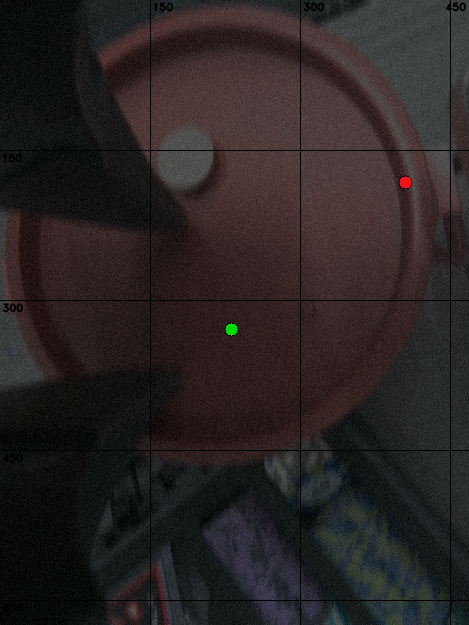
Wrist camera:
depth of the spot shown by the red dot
12.3cm
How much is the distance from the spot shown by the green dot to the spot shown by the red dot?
6.8cm
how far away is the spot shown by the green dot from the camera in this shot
14.3cm
